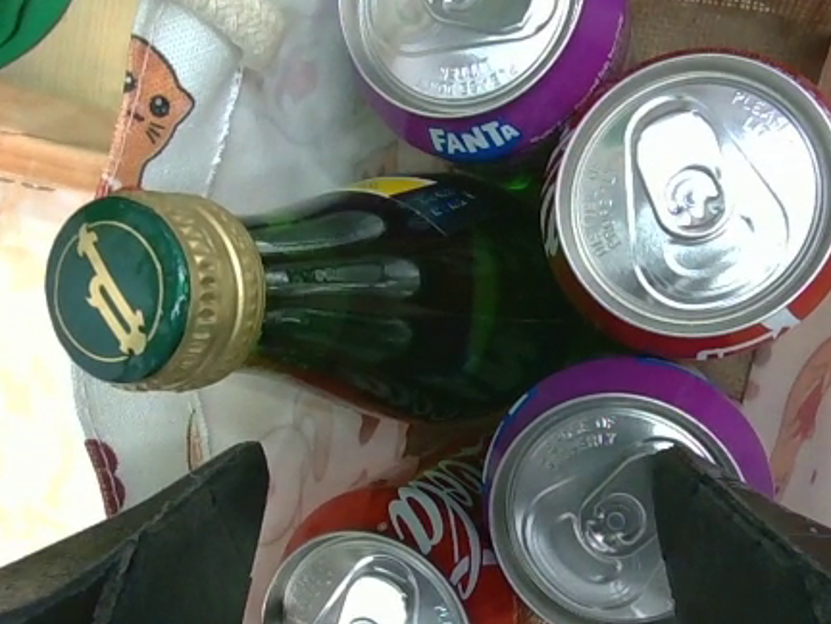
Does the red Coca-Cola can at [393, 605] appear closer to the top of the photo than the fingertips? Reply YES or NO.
NO

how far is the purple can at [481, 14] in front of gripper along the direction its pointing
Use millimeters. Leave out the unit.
72

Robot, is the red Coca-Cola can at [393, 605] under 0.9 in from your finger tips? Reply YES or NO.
NO

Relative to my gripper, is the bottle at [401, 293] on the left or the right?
left

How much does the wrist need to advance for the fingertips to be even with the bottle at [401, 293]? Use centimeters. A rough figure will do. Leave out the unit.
3

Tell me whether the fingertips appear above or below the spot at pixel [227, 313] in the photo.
below

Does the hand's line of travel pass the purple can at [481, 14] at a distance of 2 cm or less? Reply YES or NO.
NO

